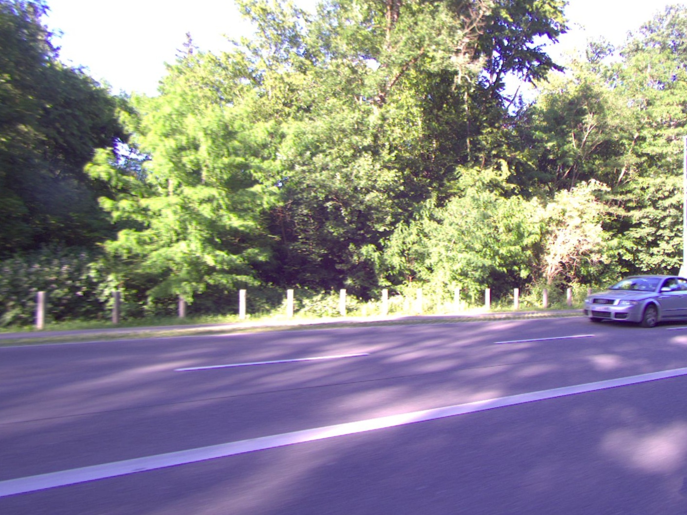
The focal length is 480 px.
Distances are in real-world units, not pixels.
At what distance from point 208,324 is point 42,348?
13.4 ft

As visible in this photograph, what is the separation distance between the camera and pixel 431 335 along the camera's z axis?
9.72 meters

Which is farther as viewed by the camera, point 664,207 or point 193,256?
point 664,207

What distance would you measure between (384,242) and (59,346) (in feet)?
49.9

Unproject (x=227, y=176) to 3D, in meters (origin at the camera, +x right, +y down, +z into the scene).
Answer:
(-4.17, -2.81, 17.62)

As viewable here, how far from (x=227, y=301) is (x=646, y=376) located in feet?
39.1

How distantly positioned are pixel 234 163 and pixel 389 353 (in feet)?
47.3

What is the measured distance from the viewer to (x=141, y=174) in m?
16.1

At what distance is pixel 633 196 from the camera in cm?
3009

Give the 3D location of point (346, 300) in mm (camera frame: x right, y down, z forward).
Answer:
(130, 1467, 17007)

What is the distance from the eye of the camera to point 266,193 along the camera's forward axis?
50.7 ft

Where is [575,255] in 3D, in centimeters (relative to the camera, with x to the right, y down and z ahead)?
(1265, -11, 2523)

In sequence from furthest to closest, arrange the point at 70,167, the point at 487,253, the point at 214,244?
1. the point at 70,167
2. the point at 487,253
3. the point at 214,244

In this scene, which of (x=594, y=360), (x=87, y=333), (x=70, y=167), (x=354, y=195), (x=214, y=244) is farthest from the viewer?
(x=70, y=167)

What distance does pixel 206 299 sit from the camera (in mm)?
14993

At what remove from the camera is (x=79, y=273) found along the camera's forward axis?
13715mm

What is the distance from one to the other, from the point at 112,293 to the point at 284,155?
9021 mm

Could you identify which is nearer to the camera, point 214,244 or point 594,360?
point 594,360

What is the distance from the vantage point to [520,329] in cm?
1075

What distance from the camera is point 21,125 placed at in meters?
19.1

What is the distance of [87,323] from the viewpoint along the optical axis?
12622mm

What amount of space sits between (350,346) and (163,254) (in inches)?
294

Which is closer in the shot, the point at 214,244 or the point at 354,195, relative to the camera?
the point at 214,244
